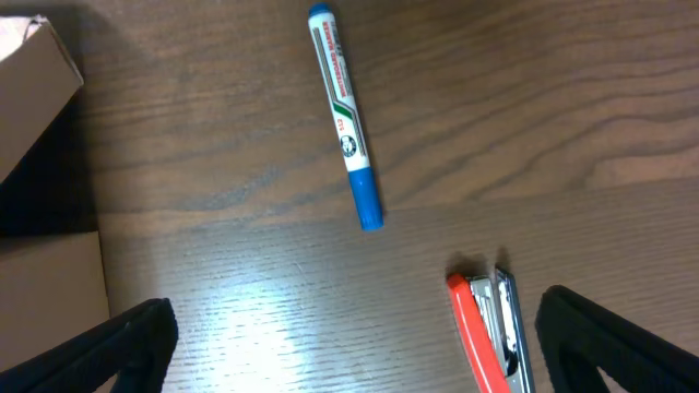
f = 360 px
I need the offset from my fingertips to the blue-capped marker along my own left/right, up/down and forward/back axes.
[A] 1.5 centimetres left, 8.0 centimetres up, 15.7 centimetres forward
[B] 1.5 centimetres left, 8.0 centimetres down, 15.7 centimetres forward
A
